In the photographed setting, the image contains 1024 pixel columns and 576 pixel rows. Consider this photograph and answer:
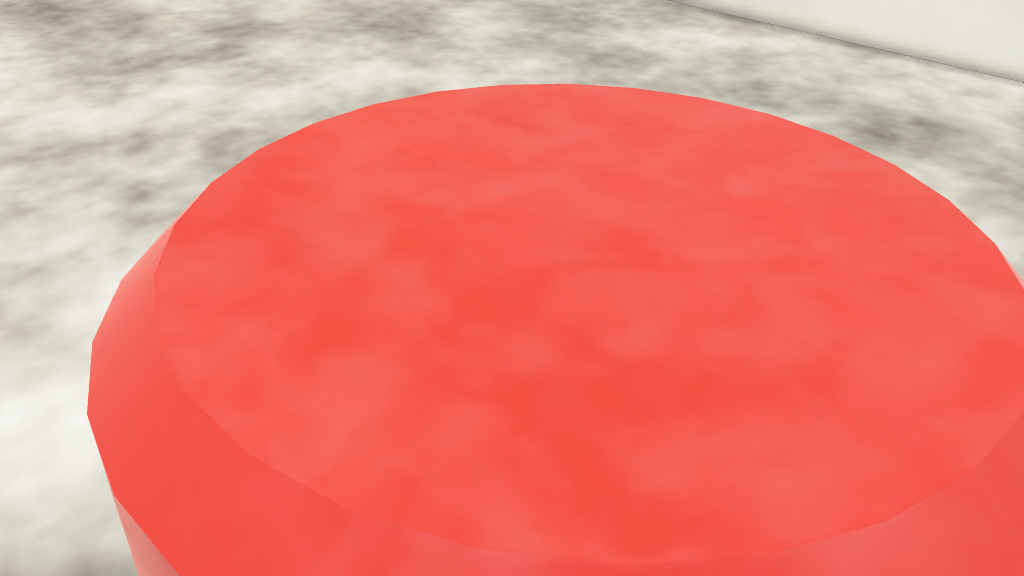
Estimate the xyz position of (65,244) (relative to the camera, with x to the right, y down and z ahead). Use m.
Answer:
(-0.601, -0.059, 1.221)

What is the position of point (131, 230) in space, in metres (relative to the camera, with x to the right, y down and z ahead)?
(-0.527, -0.080, 1.256)

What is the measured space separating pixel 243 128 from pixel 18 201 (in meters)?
0.376

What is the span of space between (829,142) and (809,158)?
0.086ft

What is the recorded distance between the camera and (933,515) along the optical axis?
271 millimetres

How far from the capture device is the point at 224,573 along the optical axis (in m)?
0.272

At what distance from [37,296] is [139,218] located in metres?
0.207

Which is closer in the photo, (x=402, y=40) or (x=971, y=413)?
(x=971, y=413)

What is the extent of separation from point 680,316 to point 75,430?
0.778 meters

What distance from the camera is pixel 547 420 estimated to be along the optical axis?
296 mm

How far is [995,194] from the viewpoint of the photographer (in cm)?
140.3

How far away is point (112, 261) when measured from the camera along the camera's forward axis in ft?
3.898

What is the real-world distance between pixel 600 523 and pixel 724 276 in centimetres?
14.6

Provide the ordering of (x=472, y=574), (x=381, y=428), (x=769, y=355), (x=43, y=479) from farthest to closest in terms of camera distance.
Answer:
1. (x=43, y=479)
2. (x=769, y=355)
3. (x=381, y=428)
4. (x=472, y=574)

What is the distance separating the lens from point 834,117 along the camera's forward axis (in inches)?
64.71

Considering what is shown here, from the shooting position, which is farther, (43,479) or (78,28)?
(78,28)

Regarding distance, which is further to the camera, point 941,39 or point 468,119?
point 941,39

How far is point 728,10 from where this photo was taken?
2.147 m

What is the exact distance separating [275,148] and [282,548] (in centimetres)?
25.2

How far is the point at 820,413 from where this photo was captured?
0.991 feet

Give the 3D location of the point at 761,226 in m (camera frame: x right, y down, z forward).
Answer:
(0.112, -0.028, 0.407)

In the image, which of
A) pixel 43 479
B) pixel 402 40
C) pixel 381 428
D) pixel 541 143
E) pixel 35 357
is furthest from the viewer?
pixel 402 40

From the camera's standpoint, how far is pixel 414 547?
0.256 metres
